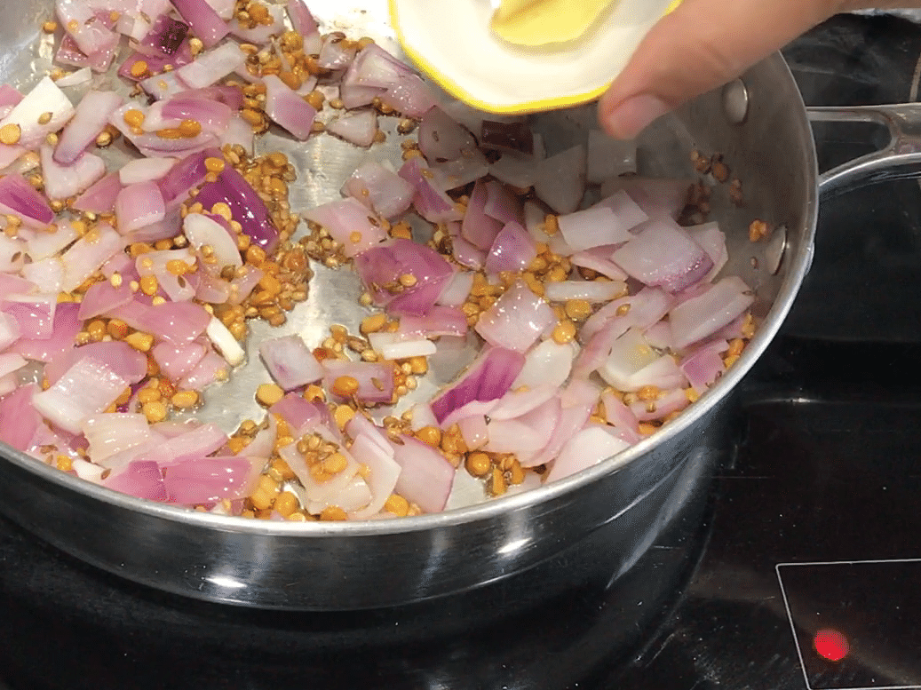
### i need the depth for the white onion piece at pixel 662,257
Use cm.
43 centimeters

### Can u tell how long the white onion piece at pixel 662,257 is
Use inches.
1 inch

